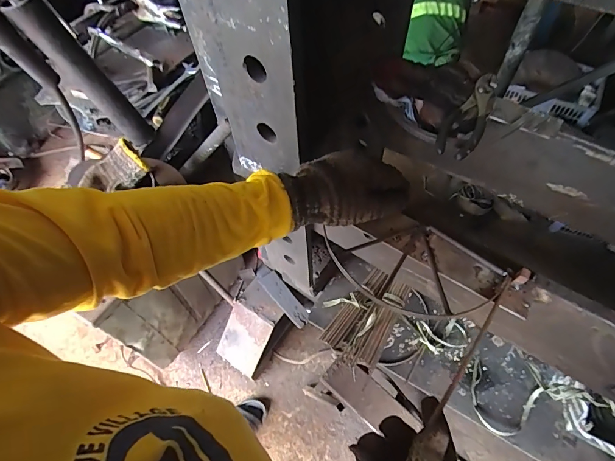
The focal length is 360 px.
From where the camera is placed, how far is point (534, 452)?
0.809 metres

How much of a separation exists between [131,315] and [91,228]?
0.784 metres

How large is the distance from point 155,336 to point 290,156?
34.51 inches

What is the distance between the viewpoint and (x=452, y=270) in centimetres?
41.8

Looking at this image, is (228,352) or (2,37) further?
(228,352)

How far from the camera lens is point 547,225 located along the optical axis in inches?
58.40

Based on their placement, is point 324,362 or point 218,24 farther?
point 324,362

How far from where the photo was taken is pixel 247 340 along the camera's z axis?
1.185 metres

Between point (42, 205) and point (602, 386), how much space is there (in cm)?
68.0

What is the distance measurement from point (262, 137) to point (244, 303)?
0.780 meters

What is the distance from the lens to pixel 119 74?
83.7 cm

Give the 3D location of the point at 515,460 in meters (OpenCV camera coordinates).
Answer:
(0.648, 0.718, 1.130)

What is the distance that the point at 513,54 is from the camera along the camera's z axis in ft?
3.409

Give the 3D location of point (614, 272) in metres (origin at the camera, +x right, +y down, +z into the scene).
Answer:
(1.176, 0.160, 1.391)

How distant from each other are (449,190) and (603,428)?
0.963 m

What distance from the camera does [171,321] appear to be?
1.143m

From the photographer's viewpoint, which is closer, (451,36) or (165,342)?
(165,342)

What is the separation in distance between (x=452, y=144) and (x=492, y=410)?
2.218 feet

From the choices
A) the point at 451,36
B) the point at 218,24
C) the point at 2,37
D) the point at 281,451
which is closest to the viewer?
the point at 218,24

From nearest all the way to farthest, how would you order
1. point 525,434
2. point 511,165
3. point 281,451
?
point 511,165, point 525,434, point 281,451

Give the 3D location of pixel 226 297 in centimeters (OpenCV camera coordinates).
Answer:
(-26.3, 21.5, 117.1)

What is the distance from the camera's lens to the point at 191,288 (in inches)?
46.95

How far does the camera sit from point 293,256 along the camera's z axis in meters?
0.792
